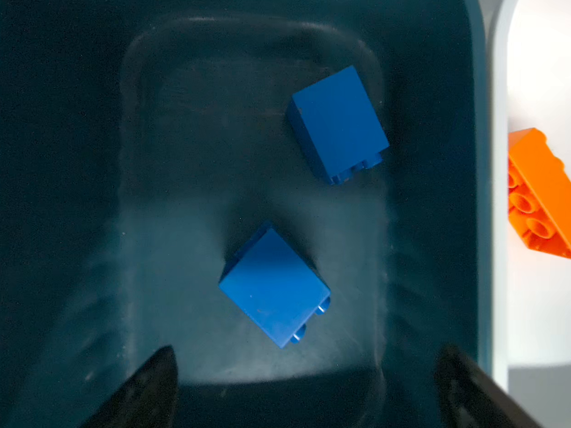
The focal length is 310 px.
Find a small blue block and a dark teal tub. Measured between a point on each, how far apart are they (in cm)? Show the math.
Small blue block: at (268, 282), depth ≈ 13.1 cm
Dark teal tub: at (174, 2), depth ≈ 14.5 cm
Difference in the image plane ≈ 12.7 cm
Depth difference = 14.5 − 13.1 = 1.4 cm
Distance = √(difference in the image plane² + depth difference²) = √(12.7² + 1.4²) = 12.8 cm
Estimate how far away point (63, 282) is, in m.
0.12
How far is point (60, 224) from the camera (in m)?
0.12
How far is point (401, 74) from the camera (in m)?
0.15
